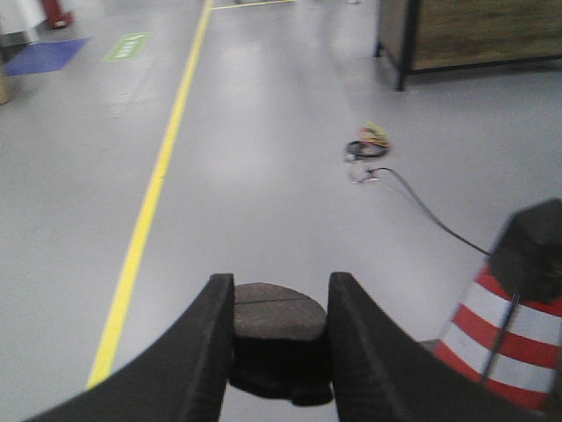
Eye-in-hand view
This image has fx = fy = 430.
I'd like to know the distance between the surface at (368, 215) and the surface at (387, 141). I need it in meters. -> 0.52 m.
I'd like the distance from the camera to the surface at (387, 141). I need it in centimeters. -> 209 cm.
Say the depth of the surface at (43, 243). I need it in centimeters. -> 177 cm.
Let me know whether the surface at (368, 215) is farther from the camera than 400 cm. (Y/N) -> N.
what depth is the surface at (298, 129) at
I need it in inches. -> 93 in.
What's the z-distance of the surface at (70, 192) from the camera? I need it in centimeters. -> 206 cm.
